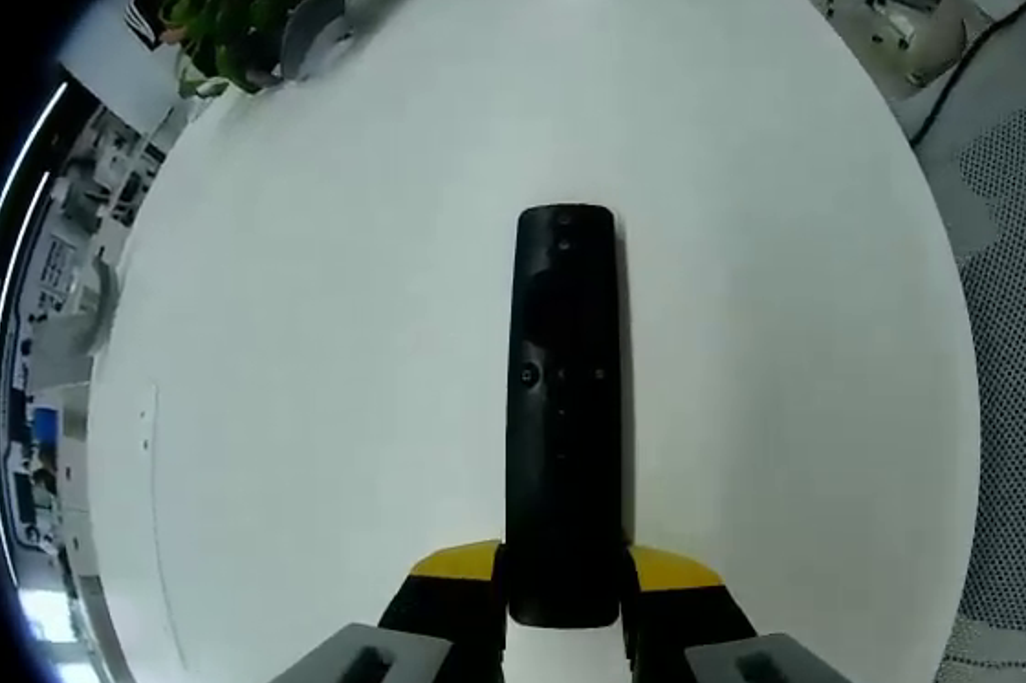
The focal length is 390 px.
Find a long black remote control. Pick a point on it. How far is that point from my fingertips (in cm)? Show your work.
Where the fingertips would meet: pixel (562, 503), depth: about 12.4 cm
Long black remote control: pixel (563, 431), depth: about 11.6 cm
Ahead = object depth - fingertip depth = 11.6 - 12.4 = -0.8 cm
Right of the fingertips: about 0.1 cm
Down from the fingertips: about -2.7 cm
Total distance = sqrt(ahead^2 + right^2 + down^2) = sqrt((-0.8)^2 + 0.1^2 + (-2.7)^2) = 2.8 cm
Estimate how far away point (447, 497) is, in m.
0.14
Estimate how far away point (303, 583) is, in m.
0.14
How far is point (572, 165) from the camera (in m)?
0.16
